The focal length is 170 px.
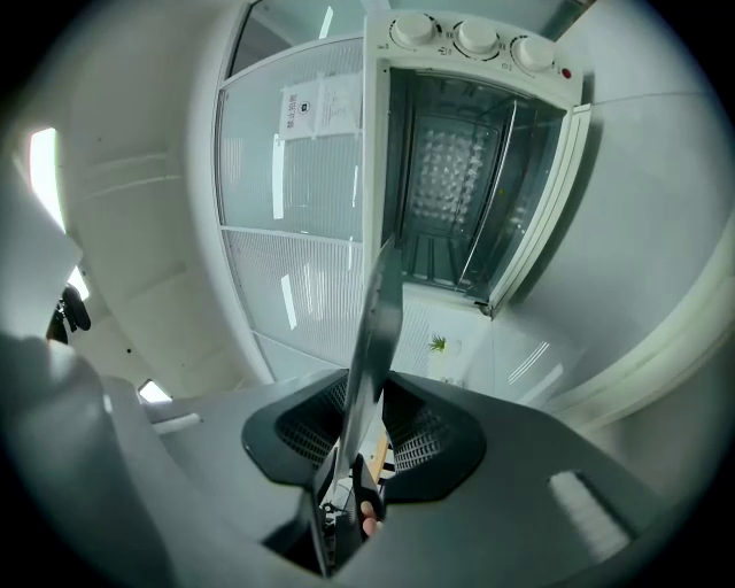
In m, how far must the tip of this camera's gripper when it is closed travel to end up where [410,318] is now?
0.91

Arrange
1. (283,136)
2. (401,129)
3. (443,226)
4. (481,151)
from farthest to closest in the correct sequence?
(283,136), (443,226), (481,151), (401,129)

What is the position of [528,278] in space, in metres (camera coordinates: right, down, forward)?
(0.242, -0.017, 0.207)

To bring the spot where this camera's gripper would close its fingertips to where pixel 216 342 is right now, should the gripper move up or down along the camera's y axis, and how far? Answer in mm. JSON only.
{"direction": "down", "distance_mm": 824}

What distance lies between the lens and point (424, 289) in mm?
302

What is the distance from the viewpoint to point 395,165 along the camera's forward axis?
216 millimetres

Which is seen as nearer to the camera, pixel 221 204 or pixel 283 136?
pixel 283 136

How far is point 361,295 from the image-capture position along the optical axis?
3.280 feet

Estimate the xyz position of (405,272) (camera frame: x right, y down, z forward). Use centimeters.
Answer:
(7.3, -3.3, 33.4)

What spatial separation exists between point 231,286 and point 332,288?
3.681 feet

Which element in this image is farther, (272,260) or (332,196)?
(272,260)

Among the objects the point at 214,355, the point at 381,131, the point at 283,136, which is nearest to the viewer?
the point at 381,131

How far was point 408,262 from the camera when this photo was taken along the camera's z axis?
359 millimetres

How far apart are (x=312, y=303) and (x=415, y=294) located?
3.172ft

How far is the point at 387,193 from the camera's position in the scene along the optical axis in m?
0.23

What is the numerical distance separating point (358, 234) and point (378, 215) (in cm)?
62.8

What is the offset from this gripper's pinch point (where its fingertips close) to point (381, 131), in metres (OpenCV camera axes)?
(0.022, -0.231, 0.049)

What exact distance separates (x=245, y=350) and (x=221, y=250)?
1489 mm

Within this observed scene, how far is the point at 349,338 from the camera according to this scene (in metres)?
1.21

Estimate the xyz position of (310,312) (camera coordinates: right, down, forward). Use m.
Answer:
(-0.414, 0.168, 1.200)

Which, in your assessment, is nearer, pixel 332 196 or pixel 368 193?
pixel 368 193

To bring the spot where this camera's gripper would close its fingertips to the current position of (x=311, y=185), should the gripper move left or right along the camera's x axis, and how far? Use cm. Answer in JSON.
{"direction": "left", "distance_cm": 27.6}

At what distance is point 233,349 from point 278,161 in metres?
2.66

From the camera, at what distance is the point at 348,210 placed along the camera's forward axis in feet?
2.58

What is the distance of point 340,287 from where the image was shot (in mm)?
1014

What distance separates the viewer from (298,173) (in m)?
0.75

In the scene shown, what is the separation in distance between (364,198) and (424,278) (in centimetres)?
18.8
